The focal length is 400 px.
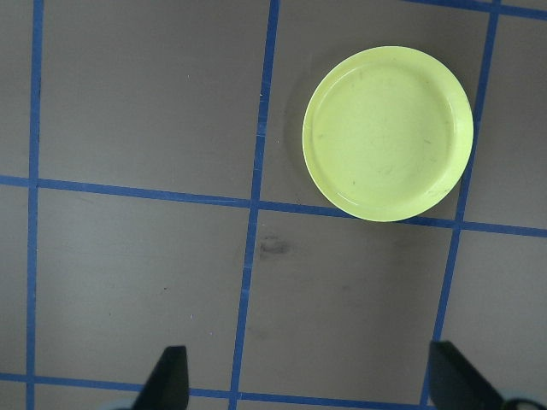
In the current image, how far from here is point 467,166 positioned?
0.452m

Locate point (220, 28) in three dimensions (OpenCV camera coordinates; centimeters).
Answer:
(-6.0, -18.7, 41.8)

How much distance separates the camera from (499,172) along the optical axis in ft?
1.492

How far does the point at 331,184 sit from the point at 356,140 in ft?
0.186

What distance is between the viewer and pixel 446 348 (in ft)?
0.446

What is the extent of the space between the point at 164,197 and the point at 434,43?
1.123ft

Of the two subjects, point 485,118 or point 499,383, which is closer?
point 485,118

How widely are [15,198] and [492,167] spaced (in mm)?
541

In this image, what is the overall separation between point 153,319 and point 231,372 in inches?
4.53

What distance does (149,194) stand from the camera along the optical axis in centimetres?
44.4

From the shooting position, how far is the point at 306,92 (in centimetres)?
43.2

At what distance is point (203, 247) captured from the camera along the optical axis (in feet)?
1.498

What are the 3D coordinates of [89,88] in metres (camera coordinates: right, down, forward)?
(-0.201, -0.125, 0.423)

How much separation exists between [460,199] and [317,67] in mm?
223

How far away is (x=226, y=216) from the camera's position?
1.481 ft

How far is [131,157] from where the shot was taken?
43.7 centimetres

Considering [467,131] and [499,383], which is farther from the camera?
[499,383]

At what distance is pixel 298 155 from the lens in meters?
0.443

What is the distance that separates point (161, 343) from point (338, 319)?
8.46 inches

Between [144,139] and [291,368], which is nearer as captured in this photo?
[144,139]

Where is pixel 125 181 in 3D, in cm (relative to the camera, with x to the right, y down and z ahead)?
(-16.9, -2.6, 44.1)
